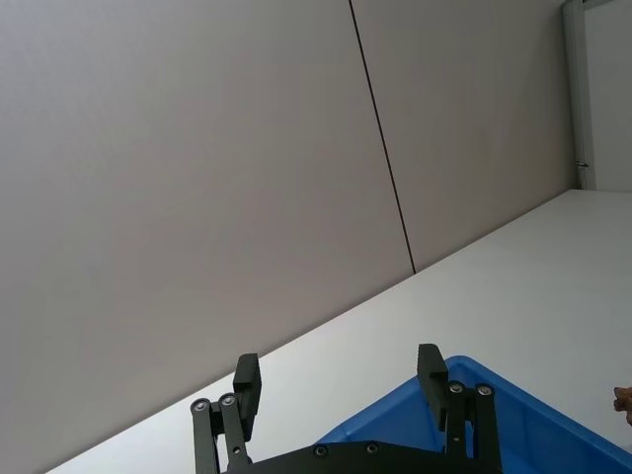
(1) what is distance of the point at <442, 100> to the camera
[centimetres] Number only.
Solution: 63.0
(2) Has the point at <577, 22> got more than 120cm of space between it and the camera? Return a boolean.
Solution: false
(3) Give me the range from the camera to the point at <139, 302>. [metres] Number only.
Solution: 0.467
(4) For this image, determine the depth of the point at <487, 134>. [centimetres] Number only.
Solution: 68.4
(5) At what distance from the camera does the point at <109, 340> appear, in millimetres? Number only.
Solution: 457
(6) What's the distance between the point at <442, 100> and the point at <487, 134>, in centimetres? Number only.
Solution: 11.8
